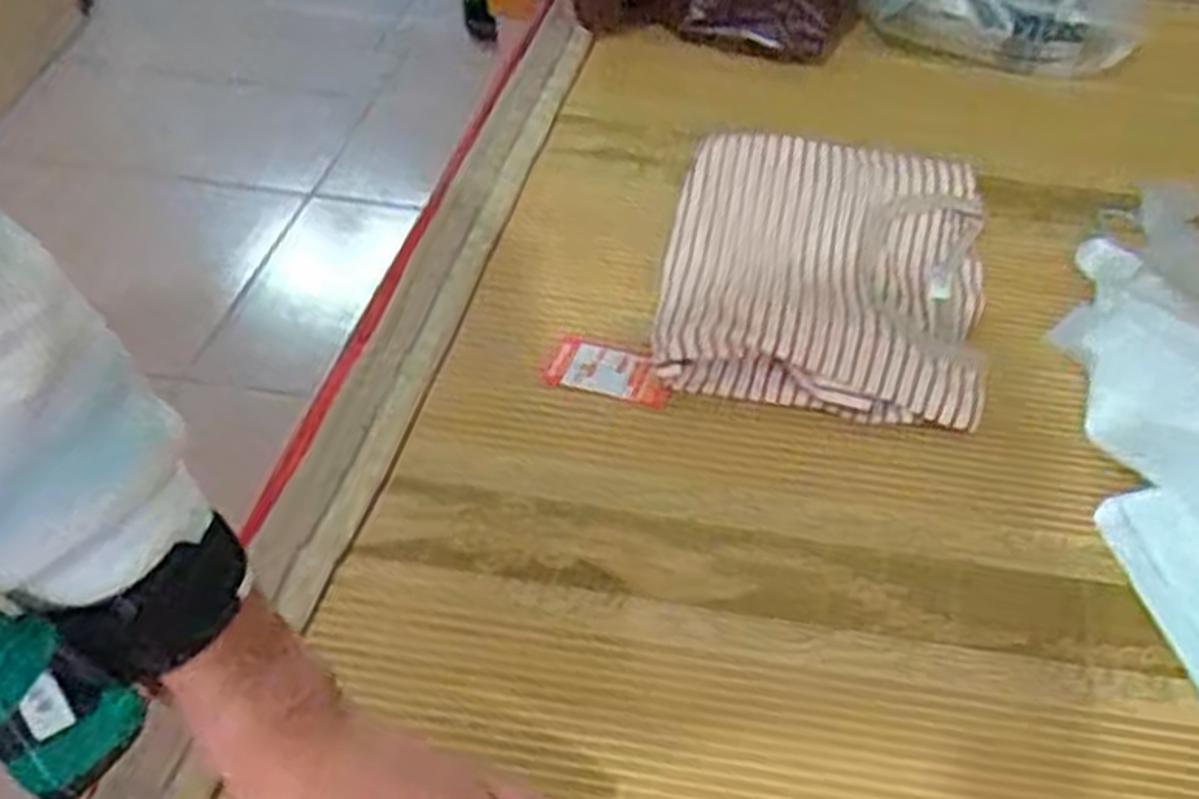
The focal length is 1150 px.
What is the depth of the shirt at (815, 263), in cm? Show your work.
Edge pixels: (659, 282), (984, 282)
Actual span ≈ 25.4 cm
Span in the image = 984 - 659 = 325 px
Distance from the camera = focal length × actual span / span in the image = 1150 × 25.4 / 325 = 89.9 cm
